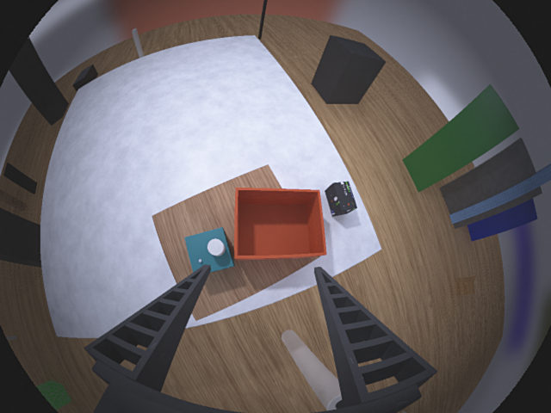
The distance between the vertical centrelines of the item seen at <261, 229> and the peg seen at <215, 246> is 13.5 cm.
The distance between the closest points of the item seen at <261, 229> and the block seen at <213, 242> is 0.7 cm.
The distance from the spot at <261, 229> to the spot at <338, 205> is 19.7 cm.
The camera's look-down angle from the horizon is 69 degrees.
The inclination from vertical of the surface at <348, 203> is 90 degrees.
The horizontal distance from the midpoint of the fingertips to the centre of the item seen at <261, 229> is 10.6 cm.
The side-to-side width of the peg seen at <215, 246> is 3.0 cm.
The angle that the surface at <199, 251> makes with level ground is 0 degrees.
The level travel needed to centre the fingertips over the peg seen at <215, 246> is 7.4 cm.
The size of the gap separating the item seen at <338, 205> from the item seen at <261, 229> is 6.1 cm.
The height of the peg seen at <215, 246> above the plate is 2.8 cm.
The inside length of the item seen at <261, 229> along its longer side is 16.9 cm.
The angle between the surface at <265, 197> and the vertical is 0 degrees.
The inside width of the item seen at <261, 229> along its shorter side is 12.9 cm.
